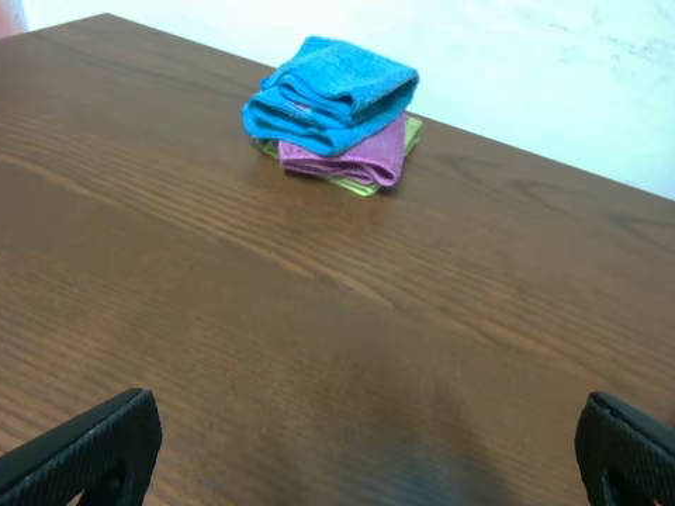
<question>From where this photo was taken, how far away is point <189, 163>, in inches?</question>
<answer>About 16.3 in.</answer>
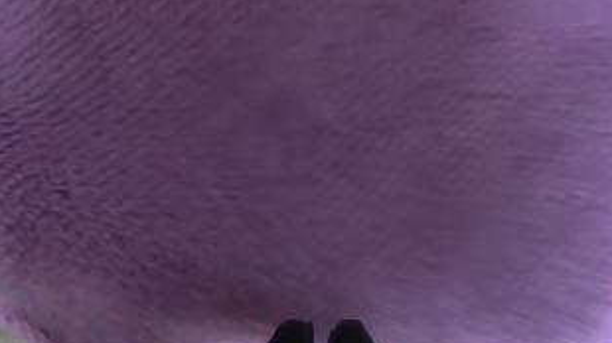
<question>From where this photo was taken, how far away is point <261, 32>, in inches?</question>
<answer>About 4.0 in.</answer>
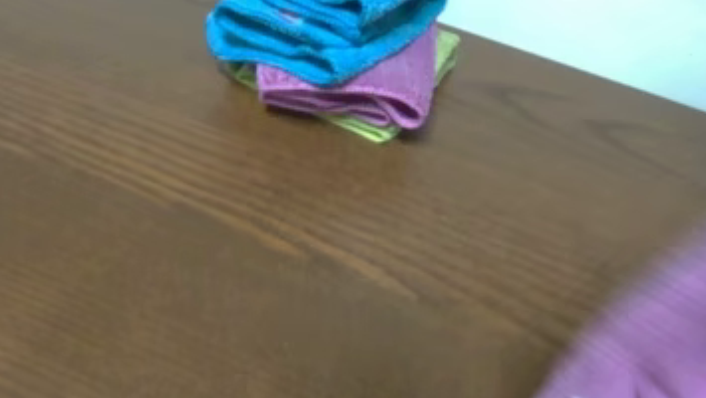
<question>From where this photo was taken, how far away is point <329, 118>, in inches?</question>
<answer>About 16.8 in.</answer>
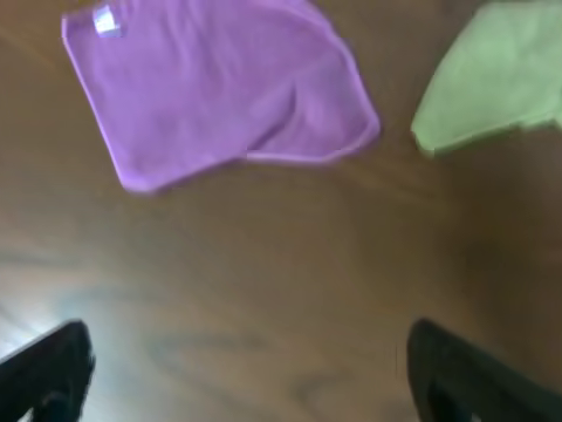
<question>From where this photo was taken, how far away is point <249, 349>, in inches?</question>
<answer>About 13.9 in.</answer>
